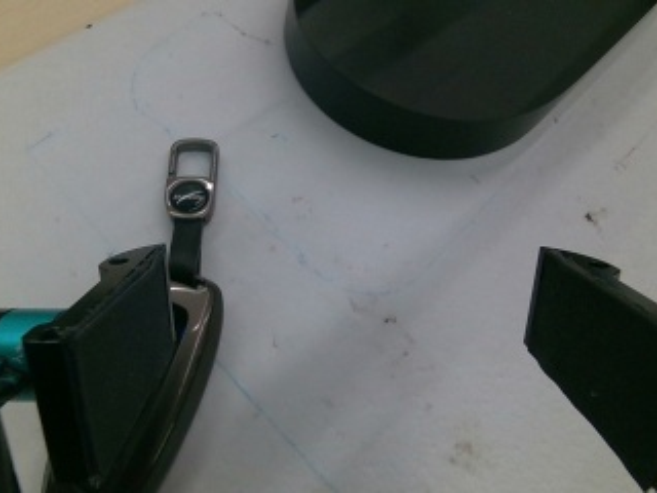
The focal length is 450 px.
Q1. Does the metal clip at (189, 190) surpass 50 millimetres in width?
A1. Nope.

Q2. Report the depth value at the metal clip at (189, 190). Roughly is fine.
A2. 7 inches.

